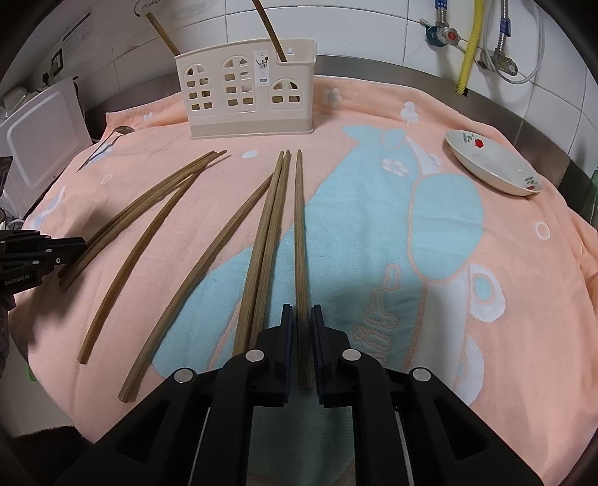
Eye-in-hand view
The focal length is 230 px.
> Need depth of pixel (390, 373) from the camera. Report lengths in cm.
6.9 cm
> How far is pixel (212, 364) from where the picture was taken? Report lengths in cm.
10.9 cm
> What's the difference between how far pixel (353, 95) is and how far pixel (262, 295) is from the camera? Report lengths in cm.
19.3 cm
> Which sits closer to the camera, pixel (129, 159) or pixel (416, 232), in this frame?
pixel (416, 232)
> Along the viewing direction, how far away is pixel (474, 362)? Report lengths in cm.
10.1 cm
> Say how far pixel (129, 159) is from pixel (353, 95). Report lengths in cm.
39.4 cm
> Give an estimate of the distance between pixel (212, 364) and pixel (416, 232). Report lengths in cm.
17.4 cm
